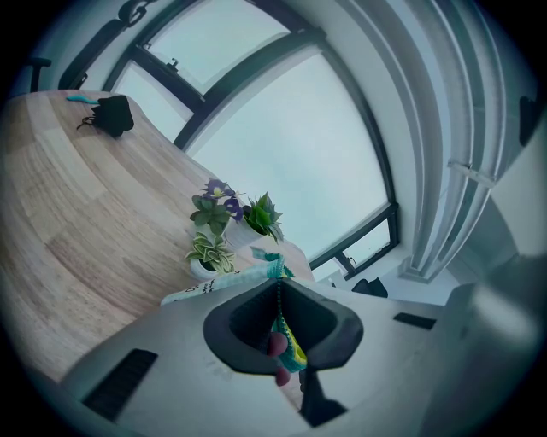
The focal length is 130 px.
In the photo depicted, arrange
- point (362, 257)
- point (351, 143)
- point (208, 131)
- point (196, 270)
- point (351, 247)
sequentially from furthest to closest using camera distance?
point (362, 257), point (351, 247), point (351, 143), point (208, 131), point (196, 270)

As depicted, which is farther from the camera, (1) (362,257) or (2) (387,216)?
(1) (362,257)

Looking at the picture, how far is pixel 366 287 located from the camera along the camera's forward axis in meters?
1.253

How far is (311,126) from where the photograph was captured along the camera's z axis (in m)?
0.747

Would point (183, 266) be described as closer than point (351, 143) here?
Yes

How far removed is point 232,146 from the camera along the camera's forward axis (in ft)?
2.479

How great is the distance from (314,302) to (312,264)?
1.513 meters

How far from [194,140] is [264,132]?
450mm

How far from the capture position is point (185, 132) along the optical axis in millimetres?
570

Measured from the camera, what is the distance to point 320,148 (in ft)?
2.747

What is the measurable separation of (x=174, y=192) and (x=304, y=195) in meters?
0.902

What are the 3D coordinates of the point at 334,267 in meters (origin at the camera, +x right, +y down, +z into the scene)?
(0.817, 0.713, 1.644)

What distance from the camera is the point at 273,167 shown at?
0.873 m

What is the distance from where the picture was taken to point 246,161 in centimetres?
82.6

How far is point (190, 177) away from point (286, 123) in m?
0.678

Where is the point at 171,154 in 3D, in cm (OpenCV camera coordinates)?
(-37.8, -22.7, 36.2)

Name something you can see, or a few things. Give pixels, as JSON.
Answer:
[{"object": "pencil pouch", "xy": [291, 345]}]

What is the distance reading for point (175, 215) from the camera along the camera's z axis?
257mm
